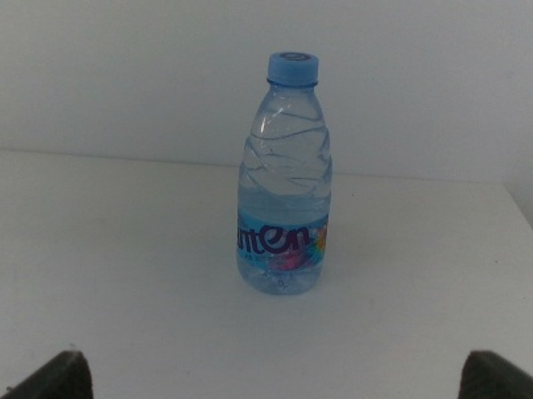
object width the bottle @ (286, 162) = 0.062 meters
